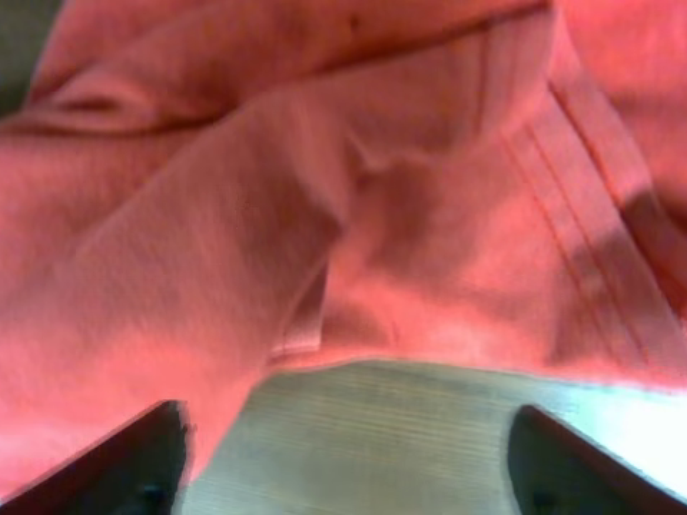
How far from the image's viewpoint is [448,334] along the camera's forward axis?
0.468 ft

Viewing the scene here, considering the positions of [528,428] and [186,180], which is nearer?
[528,428]

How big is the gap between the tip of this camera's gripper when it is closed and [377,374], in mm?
64

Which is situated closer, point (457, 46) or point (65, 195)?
point (457, 46)

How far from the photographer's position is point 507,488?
0.157 m

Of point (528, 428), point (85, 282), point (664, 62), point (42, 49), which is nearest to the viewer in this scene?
point (528, 428)

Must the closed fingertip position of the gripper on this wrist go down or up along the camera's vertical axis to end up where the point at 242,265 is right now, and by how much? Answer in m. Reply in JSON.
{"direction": "up", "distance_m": 0.032}

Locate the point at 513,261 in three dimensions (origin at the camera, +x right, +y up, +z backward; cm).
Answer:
(4.9, -0.1, -13.2)

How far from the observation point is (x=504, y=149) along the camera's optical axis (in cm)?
12.5

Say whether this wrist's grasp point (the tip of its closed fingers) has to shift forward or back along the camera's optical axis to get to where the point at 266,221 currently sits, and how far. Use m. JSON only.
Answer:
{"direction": "forward", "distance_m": 0.034}

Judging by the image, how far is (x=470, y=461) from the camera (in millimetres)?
158

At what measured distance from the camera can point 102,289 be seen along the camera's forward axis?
0.131 meters

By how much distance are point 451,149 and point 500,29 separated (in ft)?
0.103

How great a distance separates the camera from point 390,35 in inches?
4.81

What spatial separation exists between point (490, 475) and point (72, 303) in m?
0.144

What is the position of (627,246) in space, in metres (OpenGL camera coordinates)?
(0.077, 0.003, -0.124)

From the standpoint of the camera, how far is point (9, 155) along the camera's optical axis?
0.140 meters

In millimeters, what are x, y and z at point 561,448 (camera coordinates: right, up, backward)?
(34, -30, -73)

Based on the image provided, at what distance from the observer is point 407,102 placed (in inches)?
4.88

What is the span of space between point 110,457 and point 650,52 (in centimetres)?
14.1

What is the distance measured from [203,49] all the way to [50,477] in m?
0.110

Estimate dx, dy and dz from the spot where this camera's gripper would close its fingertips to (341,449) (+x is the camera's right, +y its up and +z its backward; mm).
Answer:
(-1, -36, -76)

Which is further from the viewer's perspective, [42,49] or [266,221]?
[42,49]

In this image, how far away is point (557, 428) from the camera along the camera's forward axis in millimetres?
79

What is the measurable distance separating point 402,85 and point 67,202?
0.348ft

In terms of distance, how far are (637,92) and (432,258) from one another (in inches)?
2.63

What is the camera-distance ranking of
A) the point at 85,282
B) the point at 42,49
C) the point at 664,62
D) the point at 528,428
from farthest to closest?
the point at 42,49 → the point at 85,282 → the point at 664,62 → the point at 528,428
